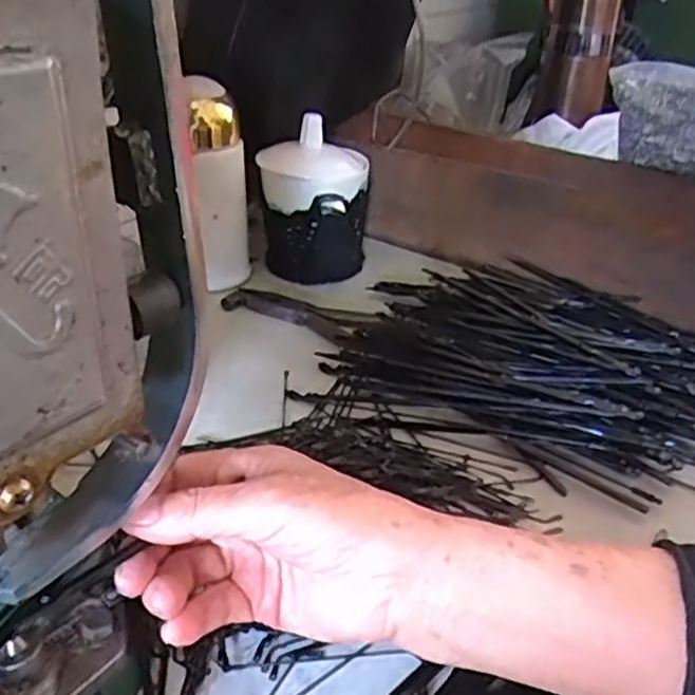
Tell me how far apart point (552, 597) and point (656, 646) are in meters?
0.040

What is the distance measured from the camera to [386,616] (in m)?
0.279

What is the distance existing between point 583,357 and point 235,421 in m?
0.228

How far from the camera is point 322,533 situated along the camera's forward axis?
0.270m

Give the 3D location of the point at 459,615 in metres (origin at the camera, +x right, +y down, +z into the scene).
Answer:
(0.042, 0.100, 0.277)

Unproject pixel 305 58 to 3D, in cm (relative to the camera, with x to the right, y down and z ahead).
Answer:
(-3.2, -22.4, 57.9)

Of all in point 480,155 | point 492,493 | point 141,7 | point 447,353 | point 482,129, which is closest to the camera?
point 141,7

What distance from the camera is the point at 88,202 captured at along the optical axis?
18.7 centimetres

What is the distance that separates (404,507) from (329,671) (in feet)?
0.291

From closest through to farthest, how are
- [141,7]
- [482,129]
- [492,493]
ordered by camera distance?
[141,7]
[492,493]
[482,129]

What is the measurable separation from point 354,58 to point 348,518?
1.390 ft

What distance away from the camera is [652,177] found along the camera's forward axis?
1.860ft

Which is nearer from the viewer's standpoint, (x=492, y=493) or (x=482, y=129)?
(x=492, y=493)

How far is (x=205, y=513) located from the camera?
0.275 meters

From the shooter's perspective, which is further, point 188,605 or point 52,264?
point 188,605

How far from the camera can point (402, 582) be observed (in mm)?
274

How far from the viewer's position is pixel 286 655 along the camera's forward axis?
325mm

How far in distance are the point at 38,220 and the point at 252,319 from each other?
15.87 inches

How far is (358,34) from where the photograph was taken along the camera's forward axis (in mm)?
568

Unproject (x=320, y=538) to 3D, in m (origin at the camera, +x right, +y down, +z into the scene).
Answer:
(-0.010, 0.069, 0.271)

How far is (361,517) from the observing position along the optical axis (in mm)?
272

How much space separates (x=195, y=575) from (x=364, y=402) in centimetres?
20.4

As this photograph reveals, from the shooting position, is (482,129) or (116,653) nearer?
(116,653)
